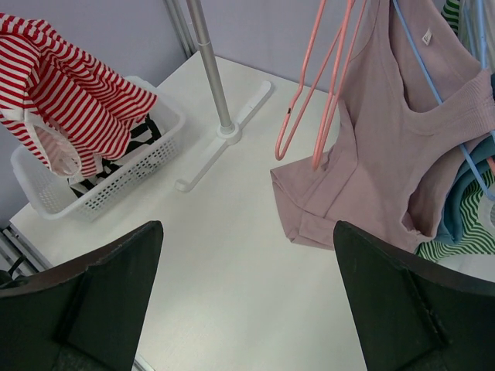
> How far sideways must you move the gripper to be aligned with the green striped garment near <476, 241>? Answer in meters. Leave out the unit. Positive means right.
0.273
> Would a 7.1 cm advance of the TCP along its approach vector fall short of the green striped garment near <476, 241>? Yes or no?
yes
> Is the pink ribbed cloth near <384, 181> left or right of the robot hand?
right
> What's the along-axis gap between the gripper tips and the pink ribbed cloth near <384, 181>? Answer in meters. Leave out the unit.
0.266
